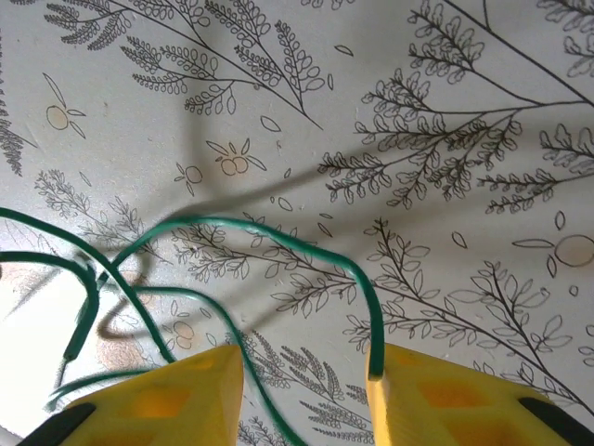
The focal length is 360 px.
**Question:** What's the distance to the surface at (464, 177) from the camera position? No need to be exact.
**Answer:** approximately 9 cm

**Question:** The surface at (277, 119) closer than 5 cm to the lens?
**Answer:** no

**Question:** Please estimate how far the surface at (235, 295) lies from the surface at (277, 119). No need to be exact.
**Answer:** approximately 6 cm

